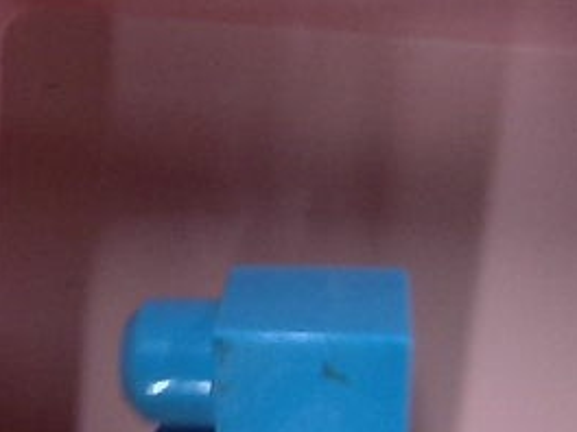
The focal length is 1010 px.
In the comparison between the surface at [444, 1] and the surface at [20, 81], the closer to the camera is the surface at [444, 1].
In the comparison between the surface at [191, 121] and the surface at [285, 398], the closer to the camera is the surface at [285, 398].
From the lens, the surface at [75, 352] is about 276 mm away.
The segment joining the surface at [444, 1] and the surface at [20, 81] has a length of 115 mm.
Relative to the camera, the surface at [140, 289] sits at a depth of 275 mm.
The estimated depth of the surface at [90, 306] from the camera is 275 mm.
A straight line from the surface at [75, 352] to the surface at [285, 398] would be 76 mm long.
